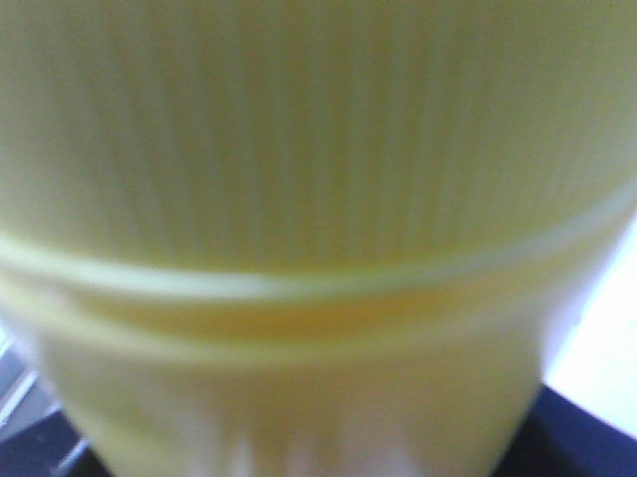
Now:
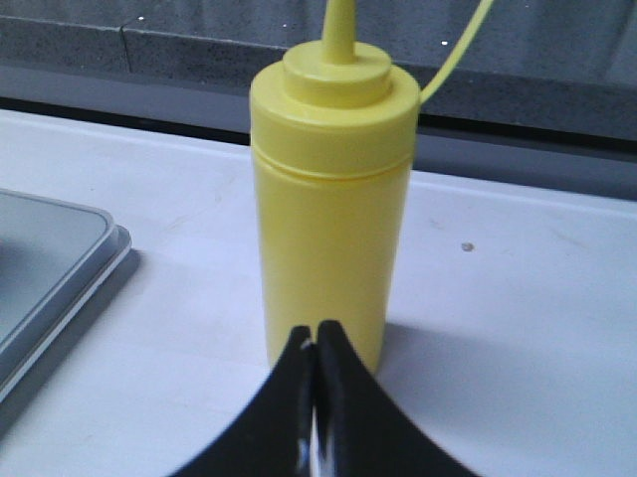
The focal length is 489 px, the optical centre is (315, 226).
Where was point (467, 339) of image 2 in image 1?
out of view
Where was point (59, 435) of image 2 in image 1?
out of view
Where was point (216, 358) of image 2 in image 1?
out of view
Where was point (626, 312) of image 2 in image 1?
out of view
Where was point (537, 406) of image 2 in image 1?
out of view
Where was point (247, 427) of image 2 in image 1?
on the gripper
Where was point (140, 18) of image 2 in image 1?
out of view
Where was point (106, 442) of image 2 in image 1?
out of view
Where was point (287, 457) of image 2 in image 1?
on the gripper
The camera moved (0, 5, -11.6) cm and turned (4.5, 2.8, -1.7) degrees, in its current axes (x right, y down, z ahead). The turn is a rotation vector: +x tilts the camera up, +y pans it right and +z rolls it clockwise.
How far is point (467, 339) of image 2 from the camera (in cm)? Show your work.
Match in image 1: out of view, so can't triangulate
Depth ≈ 29.4 cm
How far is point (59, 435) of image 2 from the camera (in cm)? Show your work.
Match in image 1: out of view, so can't triangulate
Depth ≈ 24.5 cm
